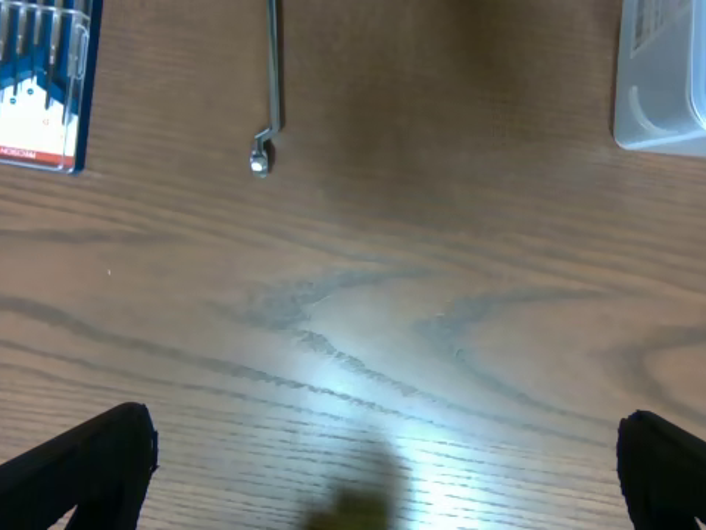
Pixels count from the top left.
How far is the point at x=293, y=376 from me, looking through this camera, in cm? 28.1 centimetres
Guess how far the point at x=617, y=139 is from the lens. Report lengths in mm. 251 millimetres
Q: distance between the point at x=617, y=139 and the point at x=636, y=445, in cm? 21.6 centimetres
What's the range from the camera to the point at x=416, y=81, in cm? 26.2 centimetres
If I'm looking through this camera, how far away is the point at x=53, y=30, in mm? 274 millimetres
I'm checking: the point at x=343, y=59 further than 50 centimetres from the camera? Nope
